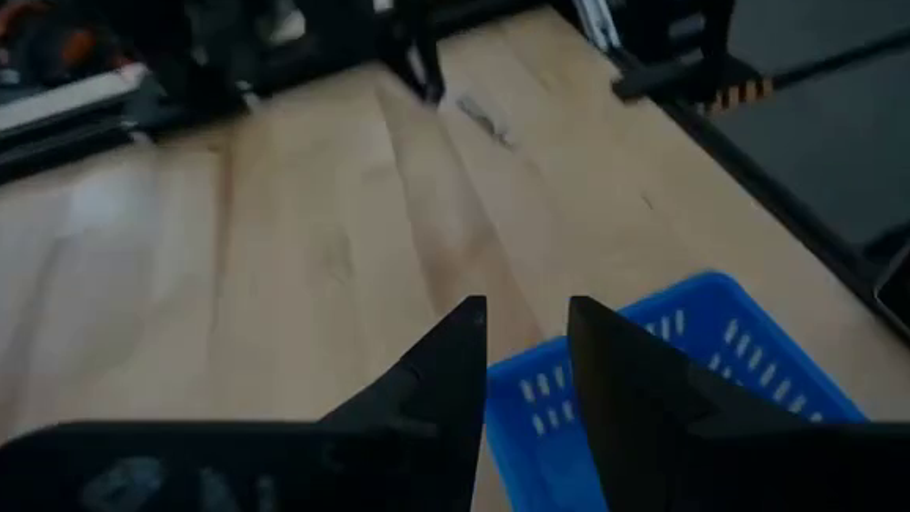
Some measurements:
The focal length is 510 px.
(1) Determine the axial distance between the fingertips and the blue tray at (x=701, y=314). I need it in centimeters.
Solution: Around 9.0 cm forward.
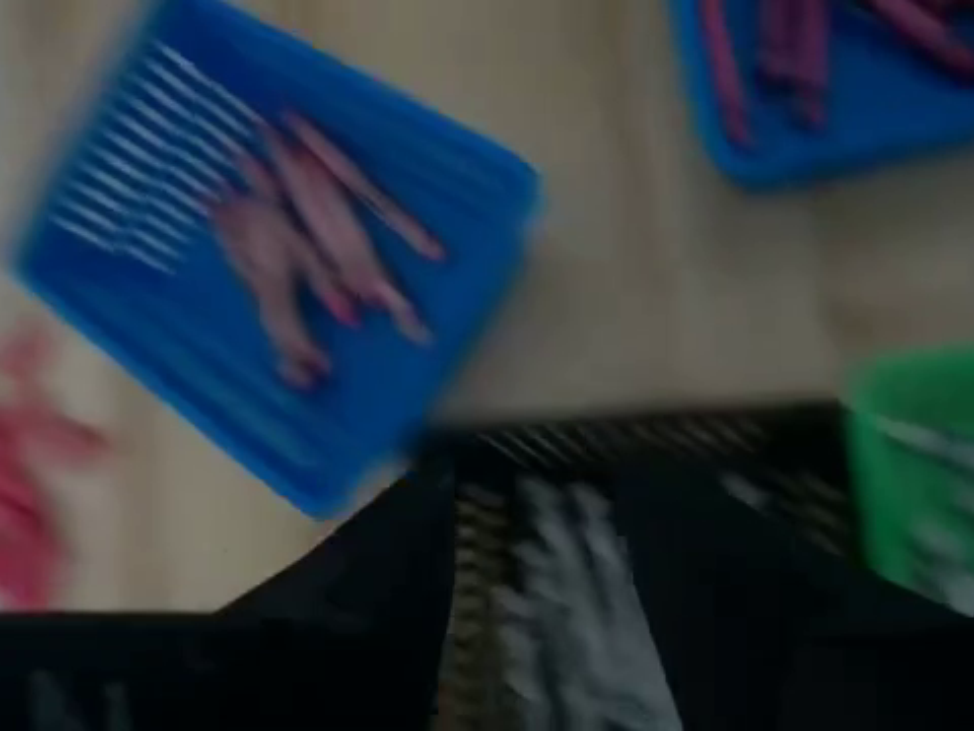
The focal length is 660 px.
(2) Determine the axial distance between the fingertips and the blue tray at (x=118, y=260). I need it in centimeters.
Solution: Around 15.0 cm forward.
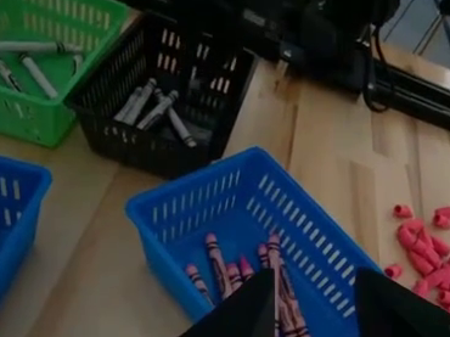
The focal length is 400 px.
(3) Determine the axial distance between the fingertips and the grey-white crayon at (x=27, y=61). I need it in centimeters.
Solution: Around 25.8 cm forward.
